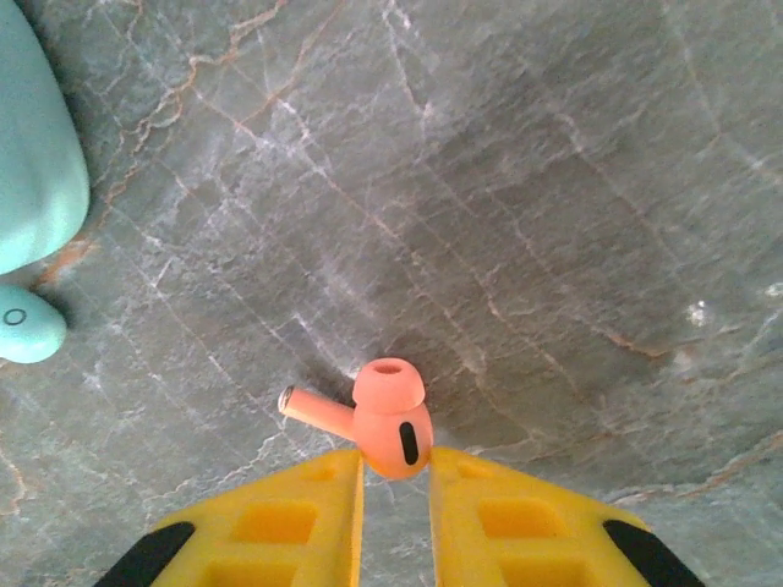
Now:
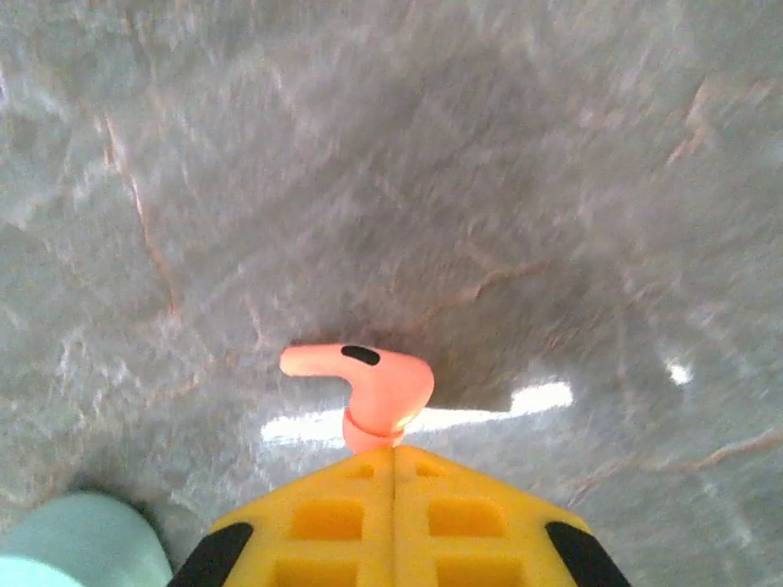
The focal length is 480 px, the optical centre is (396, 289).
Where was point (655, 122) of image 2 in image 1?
out of view
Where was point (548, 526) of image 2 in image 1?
on the gripper
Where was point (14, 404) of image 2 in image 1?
out of view
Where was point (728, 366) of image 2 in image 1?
out of view
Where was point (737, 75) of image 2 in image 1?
out of view
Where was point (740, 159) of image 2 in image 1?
out of view
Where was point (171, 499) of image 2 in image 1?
out of view
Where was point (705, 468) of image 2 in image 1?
out of view
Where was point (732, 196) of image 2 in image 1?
out of view
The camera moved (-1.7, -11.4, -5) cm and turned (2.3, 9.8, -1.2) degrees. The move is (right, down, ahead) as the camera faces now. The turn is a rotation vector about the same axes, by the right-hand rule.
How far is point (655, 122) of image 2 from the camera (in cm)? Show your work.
Match in image 1: out of view, so can't triangulate
Depth by eye ≈ 8.2 cm
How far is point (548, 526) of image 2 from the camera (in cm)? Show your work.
Match in image 1: it moves with the camera, so can't triangulate
Depth by eye ≈ 6.2 cm
